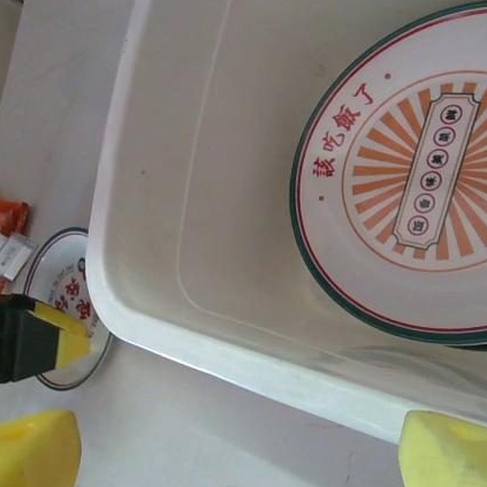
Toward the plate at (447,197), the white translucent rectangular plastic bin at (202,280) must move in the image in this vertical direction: up.
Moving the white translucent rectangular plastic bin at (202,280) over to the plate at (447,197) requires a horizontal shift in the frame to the right.
